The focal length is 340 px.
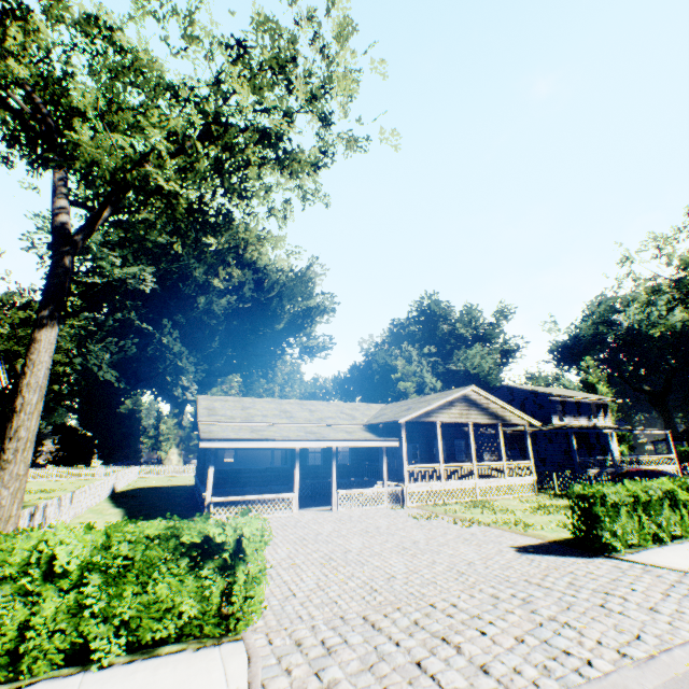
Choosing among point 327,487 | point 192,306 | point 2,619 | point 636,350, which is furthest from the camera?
point 636,350

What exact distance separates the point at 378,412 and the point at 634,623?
66.8ft

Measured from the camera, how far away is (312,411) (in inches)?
961

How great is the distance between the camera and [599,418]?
1555 inches

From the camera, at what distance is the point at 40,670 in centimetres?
462

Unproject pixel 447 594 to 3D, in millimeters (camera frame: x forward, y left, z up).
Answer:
(7332, -2188, -5327)

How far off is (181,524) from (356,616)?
144 inches

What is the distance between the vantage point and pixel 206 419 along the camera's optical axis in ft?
62.9

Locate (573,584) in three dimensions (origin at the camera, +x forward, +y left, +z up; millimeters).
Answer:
(7750, -5146, -5389)

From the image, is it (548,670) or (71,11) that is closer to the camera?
(548,670)

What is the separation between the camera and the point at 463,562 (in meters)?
9.39

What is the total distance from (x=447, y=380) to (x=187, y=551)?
173 feet

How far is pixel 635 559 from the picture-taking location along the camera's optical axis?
364 inches

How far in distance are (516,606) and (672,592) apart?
3.61 metres

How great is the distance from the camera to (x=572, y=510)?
424 inches

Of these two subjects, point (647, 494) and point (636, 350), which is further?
point (636, 350)

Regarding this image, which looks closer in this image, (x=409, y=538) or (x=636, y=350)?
(x=409, y=538)

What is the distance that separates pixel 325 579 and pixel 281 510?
864 centimetres

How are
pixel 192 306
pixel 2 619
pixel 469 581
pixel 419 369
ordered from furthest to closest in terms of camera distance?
1. pixel 419 369
2. pixel 192 306
3. pixel 469 581
4. pixel 2 619

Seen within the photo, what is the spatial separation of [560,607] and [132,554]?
25.2ft

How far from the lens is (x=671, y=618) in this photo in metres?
6.17

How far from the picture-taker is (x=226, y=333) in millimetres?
48688

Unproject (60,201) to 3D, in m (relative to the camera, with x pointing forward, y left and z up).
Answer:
(10.60, 8.73, 4.39)
